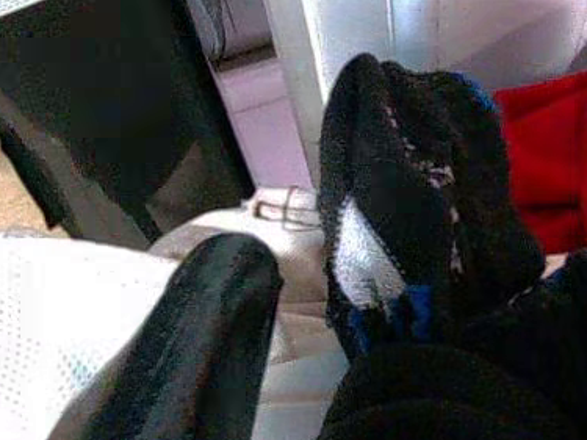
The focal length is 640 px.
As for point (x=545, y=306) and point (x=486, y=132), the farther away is point (x=486, y=132).
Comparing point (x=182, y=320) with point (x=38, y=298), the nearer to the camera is point (x=182, y=320).
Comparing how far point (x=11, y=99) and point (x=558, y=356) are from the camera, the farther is point (x=11, y=99).
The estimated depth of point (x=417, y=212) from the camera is 9.9 centimeters.
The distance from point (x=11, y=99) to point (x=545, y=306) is 39.9 centimeters.
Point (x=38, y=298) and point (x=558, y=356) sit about 13.3 centimeters from each other.
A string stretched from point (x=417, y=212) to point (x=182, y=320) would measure 4.2 centimeters.
